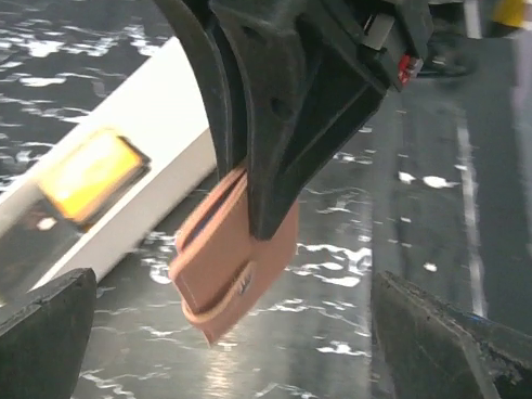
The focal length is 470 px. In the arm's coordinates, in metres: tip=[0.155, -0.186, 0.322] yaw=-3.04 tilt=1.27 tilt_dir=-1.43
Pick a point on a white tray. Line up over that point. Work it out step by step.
White tray: at (155, 108)
Spot straight below the gripper: (278, 369)
Offset right in the image ~ -0.125 m
Offset up in the image ~ 0.274 m
Image right, in the arm's axes = (cos(yaw), sin(yaw)) = (cos(-3.04), sin(-3.04)) = (-0.995, -0.101)
Image up, in the arm's axes = (-sin(yaw), cos(yaw)) = (0.101, -0.995)
Move = offset right * image right + offset up * image up = -0.125 * (-0.995, -0.101) + 0.274 * (0.101, -0.995) = (0.152, -0.260) m
Target = tip + move = (0.155, -0.186) + (0.152, -0.260) = (0.307, -0.446) m
Distance to move = sqrt(0.152**2 + (-0.260)**2) = 0.301 m
Lined up before the move (within 0.02 m)? 0.301 >= 0.02, so no
